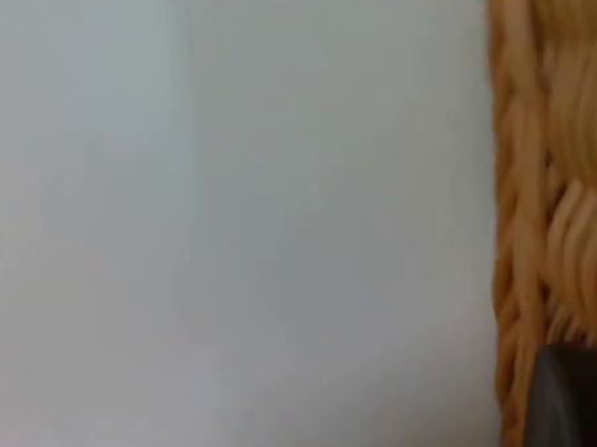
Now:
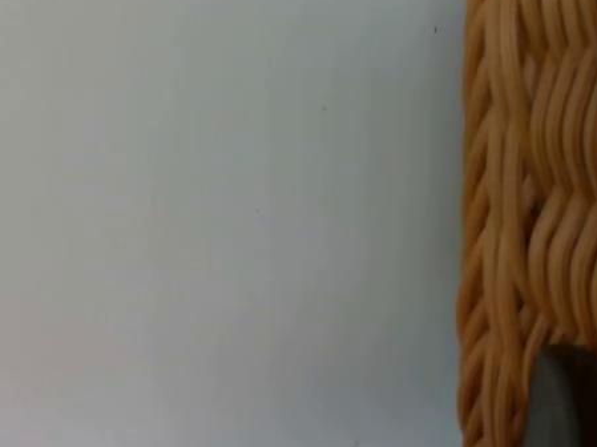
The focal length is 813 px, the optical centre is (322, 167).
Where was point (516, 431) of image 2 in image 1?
moved
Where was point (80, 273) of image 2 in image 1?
[148, 233]
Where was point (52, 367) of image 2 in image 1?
[117, 370]
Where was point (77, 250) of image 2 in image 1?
[142, 200]
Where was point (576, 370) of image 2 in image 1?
on the gripper
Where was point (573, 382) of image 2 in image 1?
on the gripper
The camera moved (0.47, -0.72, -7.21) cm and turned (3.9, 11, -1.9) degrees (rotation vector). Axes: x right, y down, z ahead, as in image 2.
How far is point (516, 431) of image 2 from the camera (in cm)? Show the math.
Same point in image 1: it moved, so can't triangulate
Depth ≈ 13.1 cm
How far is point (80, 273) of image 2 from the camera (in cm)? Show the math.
Same point in image 1: (148, 233)
Lens distortion: small
With the camera's turn undone = (148, 233) rotated by (-3.9, -11, 1.9) degrees = (-30, 286)
Disparity in x = -30 - 80 = -110 px
Pixels from centre = -30 - 322 = -352 px
Depth = (focal length * move right - pixels from centre * move ahead) / disparity = (813 * 0.47 - (-352) * (-7.21)) / (-110) = (382.11 - 2537.92) / (-110) = -2155.81 / (-110) = 19.6 cm
